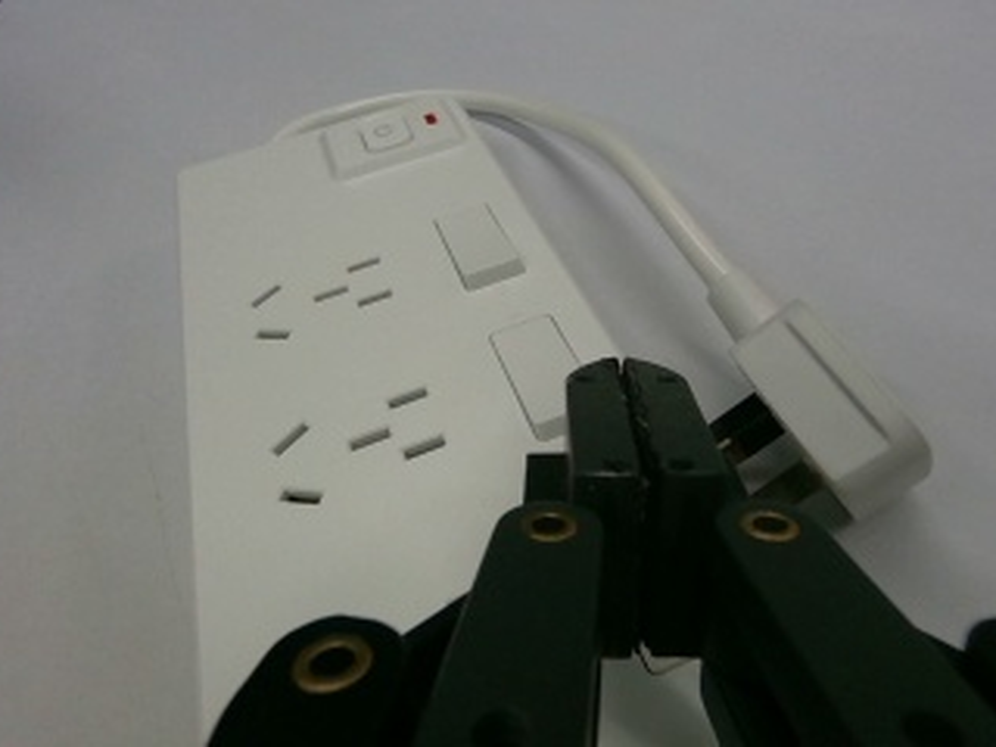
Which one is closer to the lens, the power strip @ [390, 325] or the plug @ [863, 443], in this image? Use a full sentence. The power strip @ [390, 325] and the plug @ [863, 443] differ in depth, and the closer of them is the plug.
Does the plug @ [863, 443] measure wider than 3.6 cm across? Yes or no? No.
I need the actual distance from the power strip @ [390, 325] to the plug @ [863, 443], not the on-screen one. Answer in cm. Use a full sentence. The vector from the power strip @ [390, 325] to the plug @ [863, 443] has a length of 9 cm.
